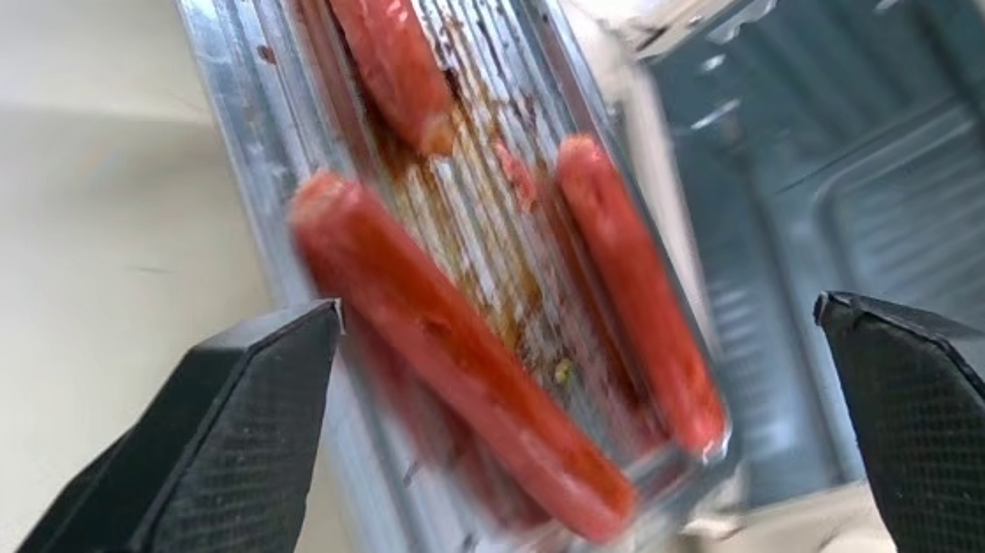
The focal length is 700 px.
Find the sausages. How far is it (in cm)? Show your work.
Pixel: (450, 353)
Edge pixels: (300, 190), (611, 540)
Apparent size = √((611 − 300)² + (540 − 190)²) = 468 px
True size ≈ 10.6 cm
Distance = focal length × true size / apparent size = 700 × 10.6 / 468 = 15.9 cm
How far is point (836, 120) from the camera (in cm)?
43.1
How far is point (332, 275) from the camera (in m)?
0.14
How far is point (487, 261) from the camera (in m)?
0.19
